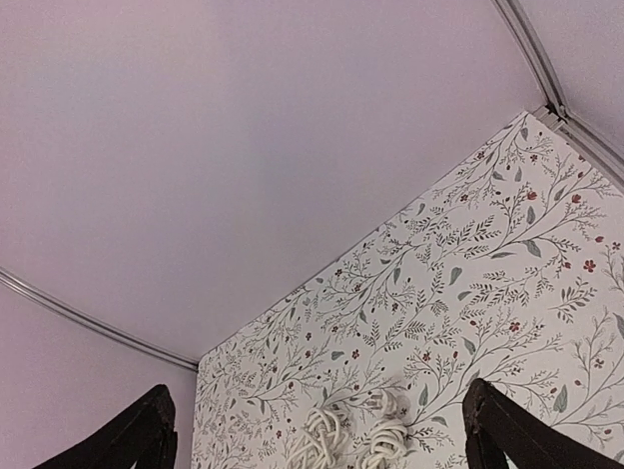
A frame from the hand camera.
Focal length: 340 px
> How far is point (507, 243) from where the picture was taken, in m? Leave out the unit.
0.445
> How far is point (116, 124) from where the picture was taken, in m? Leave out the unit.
0.488
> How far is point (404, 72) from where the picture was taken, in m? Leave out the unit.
0.473
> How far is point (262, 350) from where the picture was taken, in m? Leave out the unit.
0.780
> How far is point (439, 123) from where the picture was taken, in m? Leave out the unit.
0.535
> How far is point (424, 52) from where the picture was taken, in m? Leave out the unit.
0.451
